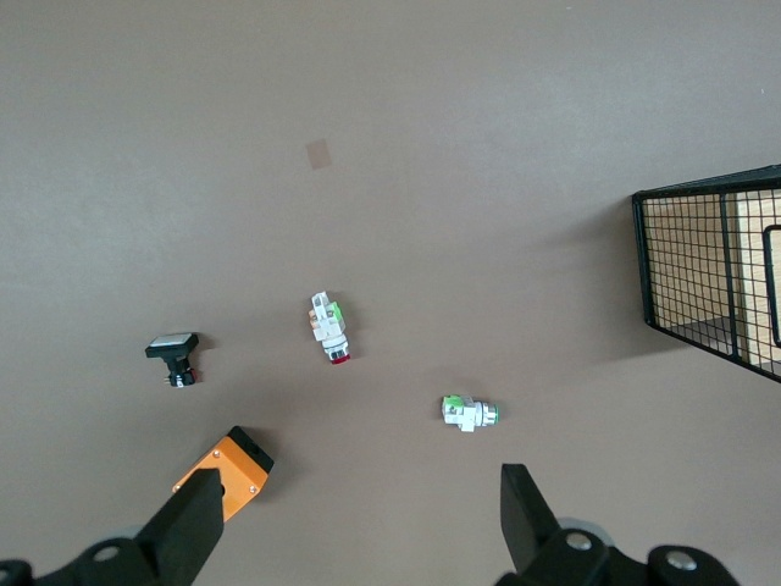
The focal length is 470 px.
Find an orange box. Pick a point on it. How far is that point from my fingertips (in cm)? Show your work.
Where the fingertips would meet: pixel (364, 477), depth ≈ 16.4 cm
Orange box: pixel (242, 464), depth ≈ 53.6 cm
Forward = object depth - fingertip depth = 53.6 - 16.4 = 37.2 cm
Right of the fingertips ≈ -16.3 cm
Down from the fingertips ≈ 12.7 cm
Straight-line distance = sqrt(forward^2 + right^2 + down^2) = sqrt(37.2^2 + (-16.3)^2 + 12.7^2) = 42.6 cm
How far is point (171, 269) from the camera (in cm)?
55.4
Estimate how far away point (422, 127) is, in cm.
52.2
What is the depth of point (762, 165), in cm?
52.5
